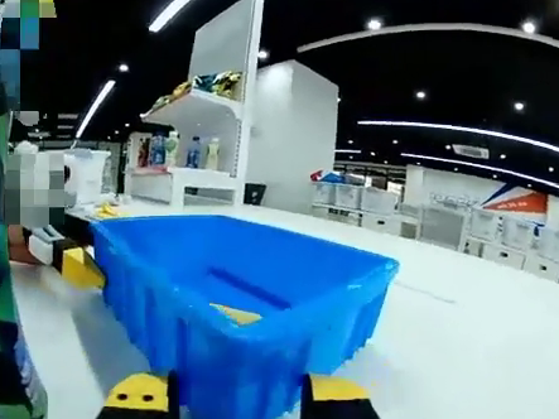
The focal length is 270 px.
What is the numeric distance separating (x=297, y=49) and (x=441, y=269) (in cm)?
337.5

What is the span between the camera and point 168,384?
74mm

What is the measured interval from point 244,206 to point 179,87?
756mm

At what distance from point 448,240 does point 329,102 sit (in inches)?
100.23

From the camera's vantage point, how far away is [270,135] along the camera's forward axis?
3094 millimetres

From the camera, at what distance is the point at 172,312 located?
0.310 ft

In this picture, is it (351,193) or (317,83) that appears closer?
(351,193)

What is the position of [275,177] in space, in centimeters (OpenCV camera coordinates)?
(-3.8, -36.7, 302.5)

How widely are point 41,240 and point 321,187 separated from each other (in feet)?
9.075

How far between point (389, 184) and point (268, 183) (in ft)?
13.518

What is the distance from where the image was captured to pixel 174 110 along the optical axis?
1278mm

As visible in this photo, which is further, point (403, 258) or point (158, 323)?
point (403, 258)

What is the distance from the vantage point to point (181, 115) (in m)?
1.356

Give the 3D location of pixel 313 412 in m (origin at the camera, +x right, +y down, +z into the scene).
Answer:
(0.013, 0.063, 0.066)

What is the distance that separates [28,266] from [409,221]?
98.65 inches

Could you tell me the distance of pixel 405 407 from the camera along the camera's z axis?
0.118m

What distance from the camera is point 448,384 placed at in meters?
0.137

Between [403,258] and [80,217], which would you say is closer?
[80,217]

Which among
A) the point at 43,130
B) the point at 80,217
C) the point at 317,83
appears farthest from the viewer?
the point at 43,130

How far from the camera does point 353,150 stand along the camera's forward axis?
19.735 feet

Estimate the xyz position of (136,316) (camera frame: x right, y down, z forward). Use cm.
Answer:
(-8.2, 6.0, 12.9)

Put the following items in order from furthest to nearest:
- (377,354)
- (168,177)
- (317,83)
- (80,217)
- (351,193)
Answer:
(317,83)
(351,193)
(168,177)
(80,217)
(377,354)

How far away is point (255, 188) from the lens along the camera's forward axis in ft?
9.782
